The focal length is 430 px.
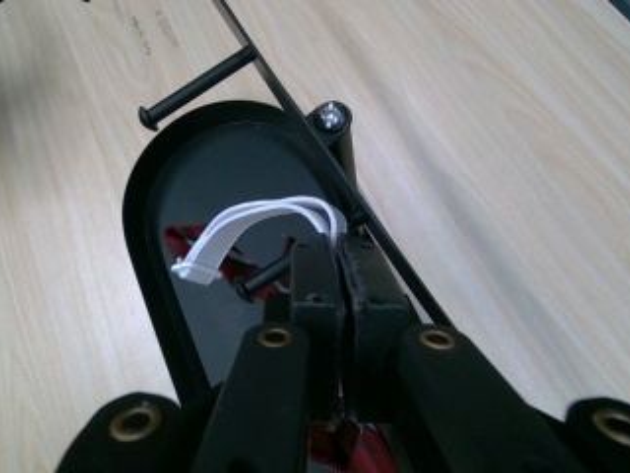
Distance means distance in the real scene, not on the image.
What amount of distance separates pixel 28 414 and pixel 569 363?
0.370 m

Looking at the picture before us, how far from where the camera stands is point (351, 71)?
0.347 metres

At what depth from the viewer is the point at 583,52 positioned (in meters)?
0.329

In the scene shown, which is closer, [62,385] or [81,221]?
[62,385]

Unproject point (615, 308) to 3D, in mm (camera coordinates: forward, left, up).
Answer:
(276, -186, -45)

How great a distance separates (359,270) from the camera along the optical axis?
87mm

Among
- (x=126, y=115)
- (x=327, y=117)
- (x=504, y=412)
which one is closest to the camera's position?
(x=504, y=412)

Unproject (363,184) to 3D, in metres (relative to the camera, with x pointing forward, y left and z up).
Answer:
(0.319, -0.035, 0.039)

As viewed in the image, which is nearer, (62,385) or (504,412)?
(504,412)

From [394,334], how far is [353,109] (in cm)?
28.7

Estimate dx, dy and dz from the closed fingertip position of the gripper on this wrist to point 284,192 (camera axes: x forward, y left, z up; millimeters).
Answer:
(208, 25, 40)

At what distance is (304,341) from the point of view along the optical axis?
69mm

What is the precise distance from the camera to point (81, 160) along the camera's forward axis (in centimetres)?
35.7

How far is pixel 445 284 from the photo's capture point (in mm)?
292

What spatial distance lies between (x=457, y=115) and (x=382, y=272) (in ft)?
0.895

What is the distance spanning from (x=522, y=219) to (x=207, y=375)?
0.785ft

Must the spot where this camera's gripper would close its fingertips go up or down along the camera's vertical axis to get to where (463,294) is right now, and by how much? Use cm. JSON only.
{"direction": "down", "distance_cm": 3.2}

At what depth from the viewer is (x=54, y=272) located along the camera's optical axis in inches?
12.97

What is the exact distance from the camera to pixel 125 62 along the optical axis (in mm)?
383

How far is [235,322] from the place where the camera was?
11.73 inches

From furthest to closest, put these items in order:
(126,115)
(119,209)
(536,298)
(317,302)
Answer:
(126,115) → (119,209) → (536,298) → (317,302)

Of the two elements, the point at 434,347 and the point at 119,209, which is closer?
the point at 434,347

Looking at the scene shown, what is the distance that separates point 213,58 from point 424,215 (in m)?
0.228

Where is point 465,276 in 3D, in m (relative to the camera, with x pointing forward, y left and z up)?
(0.292, -0.100, -0.027)

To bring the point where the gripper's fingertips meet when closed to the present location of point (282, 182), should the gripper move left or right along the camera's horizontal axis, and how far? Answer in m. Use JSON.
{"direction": "left", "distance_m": 0.027}

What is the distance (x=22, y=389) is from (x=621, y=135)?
18.42 inches

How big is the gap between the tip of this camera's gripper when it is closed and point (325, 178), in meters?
0.206
